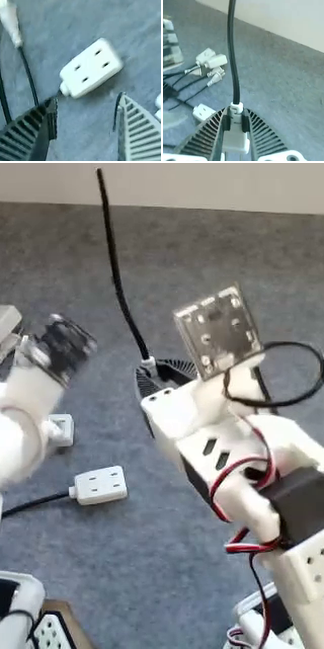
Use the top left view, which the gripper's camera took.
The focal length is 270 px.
<question>Planning a pinch grasp on the white outlet socket at (91, 67): how wide is it? Roughly is fine. Tell me briefly.</question>
<answer>Probably around 32 mm.</answer>
<question>What is the maximum extent of the white outlet socket at (91, 67)? Roughly is fine. Tell me briefly.</question>
<answer>It comes to about 60 mm.</answer>
<question>Give me the depth of the white outlet socket at (91, 67). Roughly is fine. Tell me briefly.</question>
<answer>Maybe 224 mm.</answer>
